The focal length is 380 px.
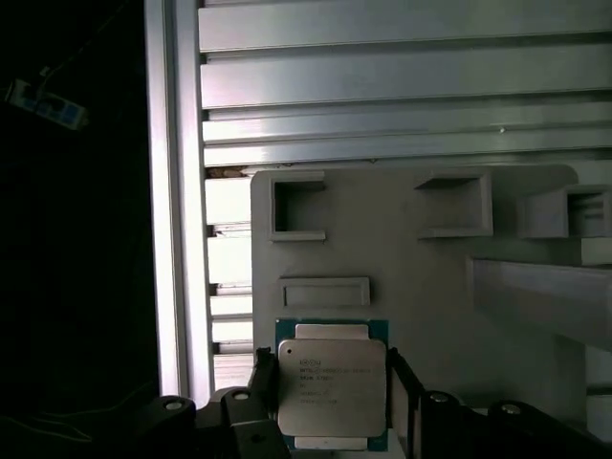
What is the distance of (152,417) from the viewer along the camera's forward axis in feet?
0.309

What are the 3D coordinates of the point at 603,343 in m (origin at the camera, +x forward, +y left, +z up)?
(0.125, -0.100, -0.036)

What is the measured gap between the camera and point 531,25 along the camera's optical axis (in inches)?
9.96

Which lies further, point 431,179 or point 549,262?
point 549,262

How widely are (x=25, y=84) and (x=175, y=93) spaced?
3.720 feet

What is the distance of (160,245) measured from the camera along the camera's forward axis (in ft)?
0.834

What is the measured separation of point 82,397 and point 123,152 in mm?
720

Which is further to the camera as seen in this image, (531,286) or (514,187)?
(514,187)

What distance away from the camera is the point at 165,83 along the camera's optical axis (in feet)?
0.842

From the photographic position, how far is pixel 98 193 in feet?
3.523

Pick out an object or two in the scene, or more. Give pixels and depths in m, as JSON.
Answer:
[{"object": "grey slotted fixture plate", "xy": [430, 288], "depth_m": 0.246}, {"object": "cpu", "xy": [332, 392], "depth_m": 0.145}]

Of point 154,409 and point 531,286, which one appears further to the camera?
point 531,286

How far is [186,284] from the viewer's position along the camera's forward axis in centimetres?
25.6

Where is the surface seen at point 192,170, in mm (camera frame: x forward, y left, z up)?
(257, 76, 45)

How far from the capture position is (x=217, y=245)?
10.06 inches

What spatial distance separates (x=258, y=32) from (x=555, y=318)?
0.796 feet

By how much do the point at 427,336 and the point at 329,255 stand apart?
8.3 centimetres

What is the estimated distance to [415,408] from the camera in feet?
0.378
